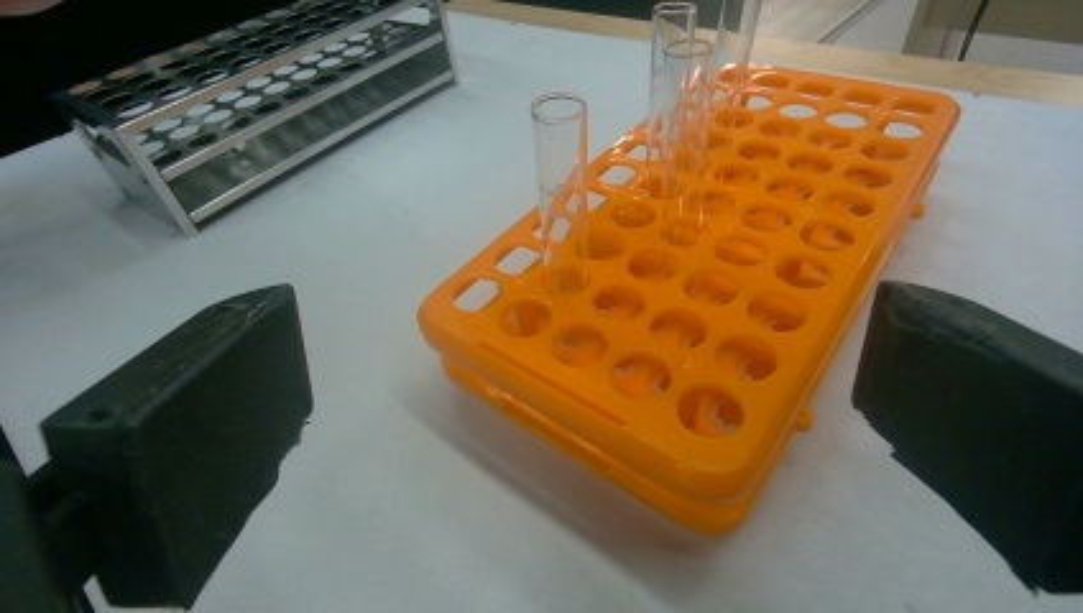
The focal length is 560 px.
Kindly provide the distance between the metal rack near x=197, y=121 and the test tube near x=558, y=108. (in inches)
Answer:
~11.6 inches.
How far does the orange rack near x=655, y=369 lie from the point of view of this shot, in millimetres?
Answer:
~170 millimetres.
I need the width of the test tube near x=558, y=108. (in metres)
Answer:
~0.014 metres.
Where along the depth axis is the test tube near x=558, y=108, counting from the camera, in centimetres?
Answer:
~15.2 centimetres.
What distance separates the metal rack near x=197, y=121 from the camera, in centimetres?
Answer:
~34.1 centimetres.
